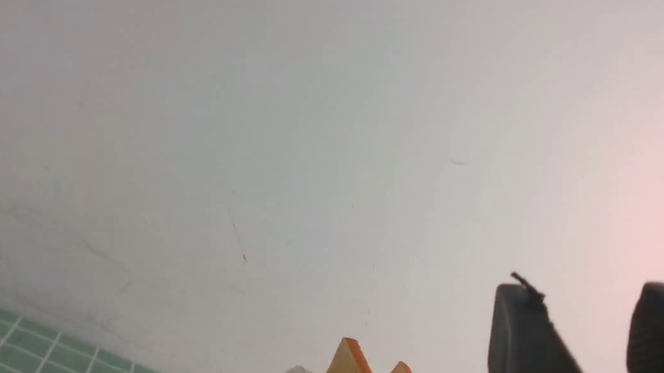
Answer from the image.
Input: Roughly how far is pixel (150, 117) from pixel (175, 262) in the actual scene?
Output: About 196 millimeters.
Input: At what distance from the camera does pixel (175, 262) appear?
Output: About 787 millimeters.
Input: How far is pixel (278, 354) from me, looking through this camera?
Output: About 837 millimeters.
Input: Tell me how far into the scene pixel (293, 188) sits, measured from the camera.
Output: About 790 millimeters.
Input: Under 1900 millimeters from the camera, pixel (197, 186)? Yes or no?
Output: Yes.
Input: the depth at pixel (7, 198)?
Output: About 732 millimeters.
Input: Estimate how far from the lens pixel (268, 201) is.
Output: About 791 millimeters.
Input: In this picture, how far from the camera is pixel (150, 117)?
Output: About 746 millimeters.
